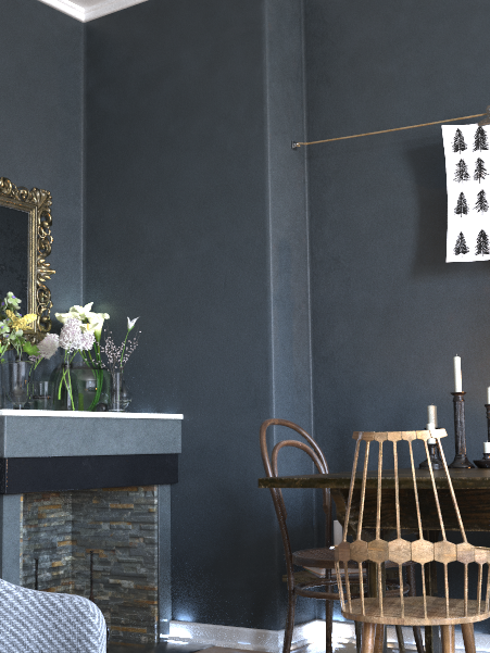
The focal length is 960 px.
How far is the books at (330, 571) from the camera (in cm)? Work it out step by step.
Edges: (304, 570), (363, 573)
Physical size ≈ 23.4 cm
Size in the image = √((363 - 304)² + (573 - 570)²) = 59 px
Depth = focal length · physical size / size in the image = 960 · 23.4 / 59 = 380.7 cm
